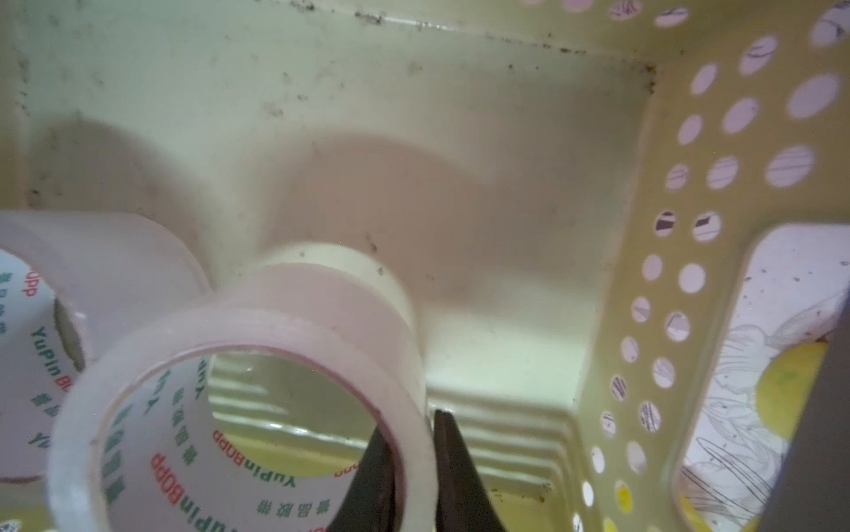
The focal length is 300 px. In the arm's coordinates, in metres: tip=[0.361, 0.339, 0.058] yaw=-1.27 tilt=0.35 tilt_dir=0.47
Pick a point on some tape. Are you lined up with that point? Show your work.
Tape: pixel (146, 466)
Where the gripper would land: (418, 432)
Gap right in the picture ≈ -0.077 m
Gap up in the picture ≈ -0.003 m
Picture right, in the arm's axes = (cos(yaw), sin(yaw)) = (cos(-1.27), sin(-1.27)) = (0.296, -0.955)
Picture up, in the arm's axes = (-sin(yaw), cos(yaw)) = (0.955, 0.296)
Move = gap right × picture right + gap up × picture up = -0.077 × (0.296, -0.955) + (-0.003) × (0.955, 0.296) = (-0.026, 0.073) m
New position = tip + move = (0.361, 0.339) + (-0.026, 0.073) = (0.335, 0.412) m
Distance to move = √((-0.026)² + 0.073²) = 0.077 m
Lined up (within 0.02 m)? 0.077 ≥ 0.02, so no
